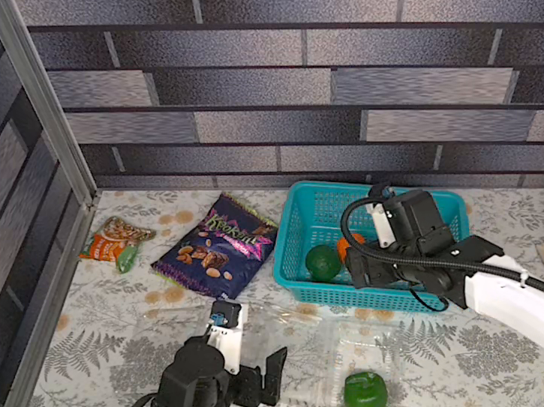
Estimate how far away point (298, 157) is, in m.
1.214
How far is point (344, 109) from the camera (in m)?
1.113
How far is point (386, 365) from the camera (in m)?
0.966
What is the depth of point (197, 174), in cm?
124.8
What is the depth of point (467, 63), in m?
1.038
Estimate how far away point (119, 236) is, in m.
1.109
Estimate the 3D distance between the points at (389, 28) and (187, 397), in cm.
73.3
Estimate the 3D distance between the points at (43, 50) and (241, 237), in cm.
50.0
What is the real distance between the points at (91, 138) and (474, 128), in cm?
82.0
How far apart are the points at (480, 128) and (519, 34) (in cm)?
21.5
